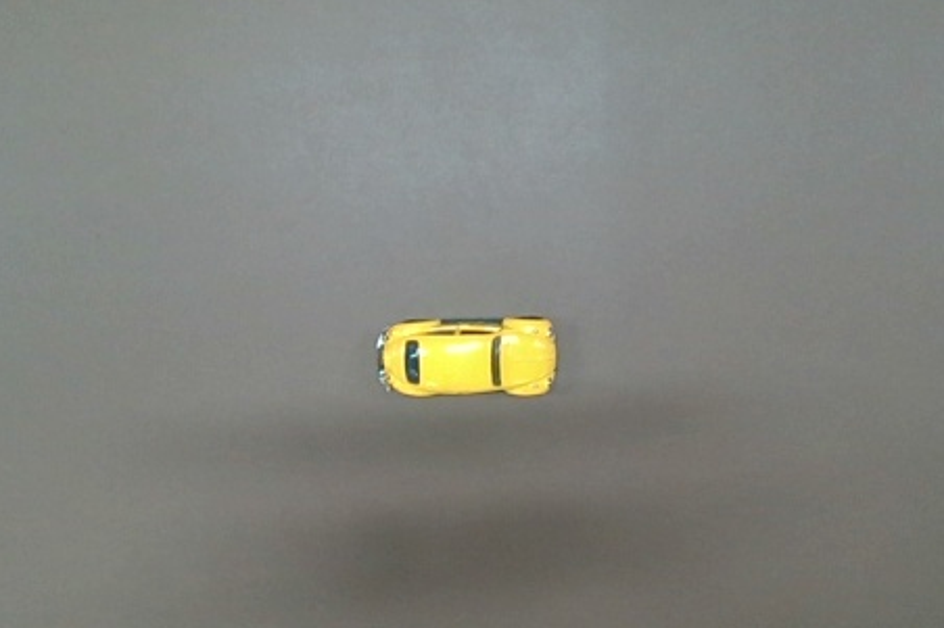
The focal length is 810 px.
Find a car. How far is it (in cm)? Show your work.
Pixel: (468, 357)
Endpoints: (378, 359), (556, 356)
Apparent size = sqrt((556 - 378)^2 + (359 - 356)^2) = 178 px
True size: about 10.7 cm
Depth = focal length * true size / apparent size = 810 * 10.7 / 178 = 48.7 cm
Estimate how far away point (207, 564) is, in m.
0.536
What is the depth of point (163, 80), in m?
0.491
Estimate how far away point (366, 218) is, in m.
0.503
